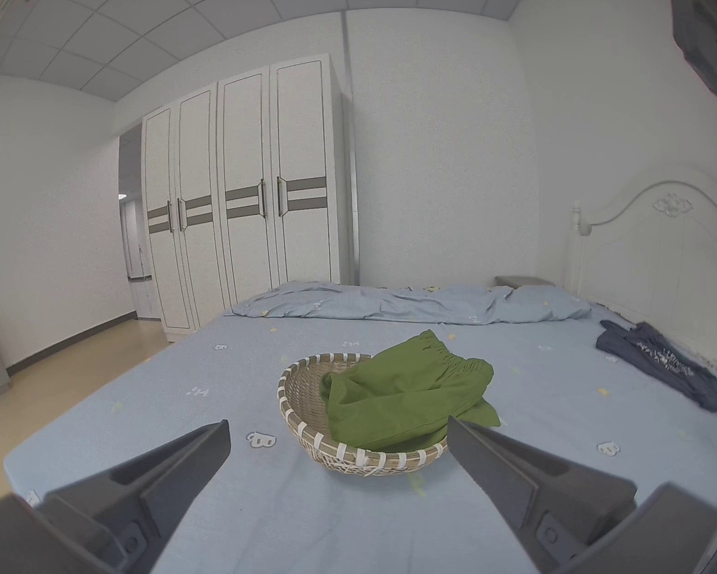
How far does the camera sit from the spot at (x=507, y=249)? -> 1.81 meters
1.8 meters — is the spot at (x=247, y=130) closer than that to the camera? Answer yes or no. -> Yes
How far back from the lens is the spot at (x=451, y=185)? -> 1.76 meters
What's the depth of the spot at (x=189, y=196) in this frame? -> 1.41 meters
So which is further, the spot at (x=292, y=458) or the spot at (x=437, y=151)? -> The spot at (x=437, y=151)
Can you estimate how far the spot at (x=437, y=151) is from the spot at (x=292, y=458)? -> 2.08 meters
